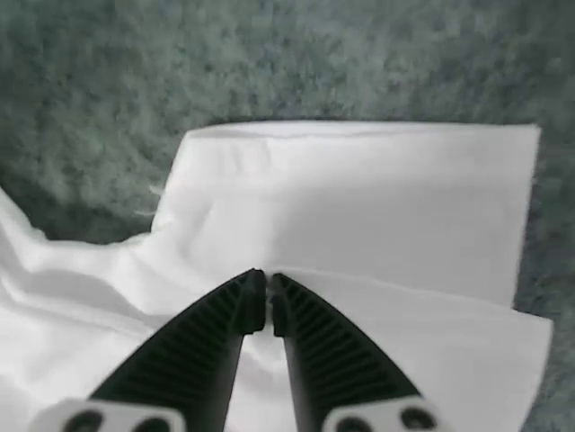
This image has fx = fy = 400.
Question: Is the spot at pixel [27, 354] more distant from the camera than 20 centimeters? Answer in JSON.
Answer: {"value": false}

